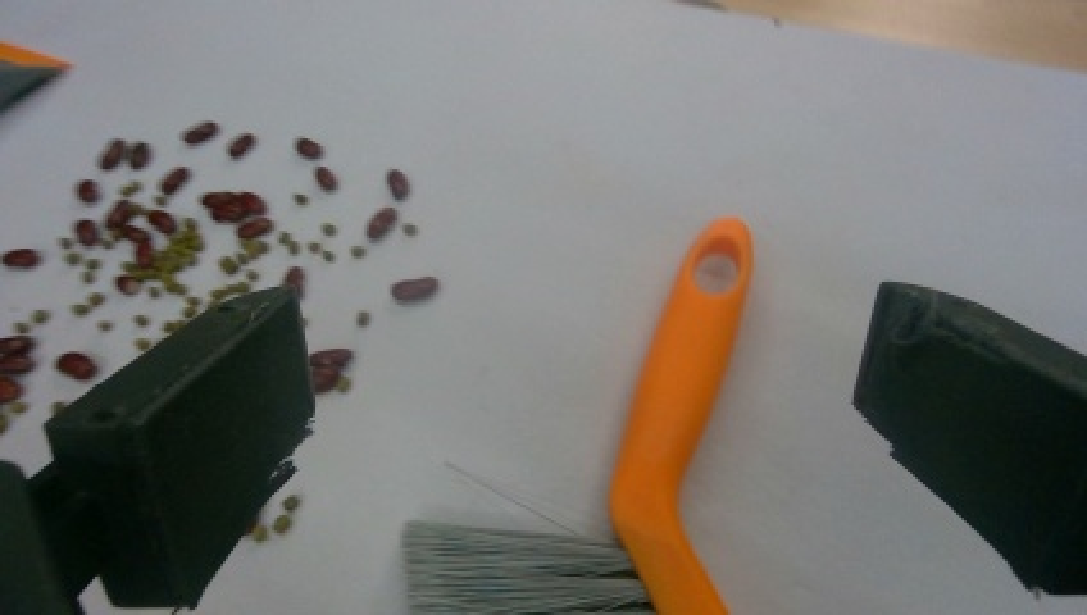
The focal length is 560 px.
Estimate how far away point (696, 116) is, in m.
0.25
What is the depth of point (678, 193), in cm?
22.7
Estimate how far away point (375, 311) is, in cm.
20.8
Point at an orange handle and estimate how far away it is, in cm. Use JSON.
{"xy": [680, 385], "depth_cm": 16.7}
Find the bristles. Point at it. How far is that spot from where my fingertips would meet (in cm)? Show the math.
Where the fingertips would meet: pixel (586, 339), depth ≈ 11.2 cm
Bristles: pixel (526, 570), depth ≈ 15.4 cm
Forward = object depth − fingertip depth = 15.4 − 11.2 = 4.2 cm
Right of the fingertips ≈ -1.3 cm
Down from the fingertips ≈ 6.7 cm
Total distance = √(forward² + right² + down²) = √(4.2² + (-1.3)² + 6.7²) = 8.0 cm
